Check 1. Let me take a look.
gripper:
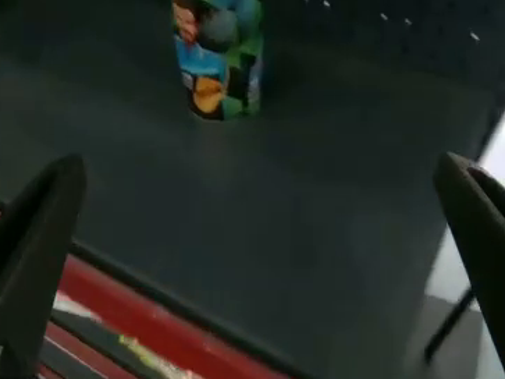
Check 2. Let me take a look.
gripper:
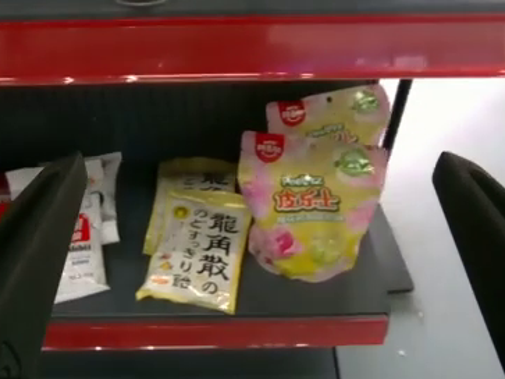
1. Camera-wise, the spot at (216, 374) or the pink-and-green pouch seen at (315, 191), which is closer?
the pink-and-green pouch seen at (315, 191)
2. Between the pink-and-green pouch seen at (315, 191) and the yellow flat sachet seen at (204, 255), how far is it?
18.5cm or so.
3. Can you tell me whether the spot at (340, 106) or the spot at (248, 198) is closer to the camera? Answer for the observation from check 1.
Looks like the spot at (248, 198).
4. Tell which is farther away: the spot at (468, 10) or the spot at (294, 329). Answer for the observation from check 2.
The more distant is the spot at (294, 329).
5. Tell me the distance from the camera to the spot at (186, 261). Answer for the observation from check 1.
I'd estimate 29.9cm.
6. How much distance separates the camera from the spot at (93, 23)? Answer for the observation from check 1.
That's 49.5cm.
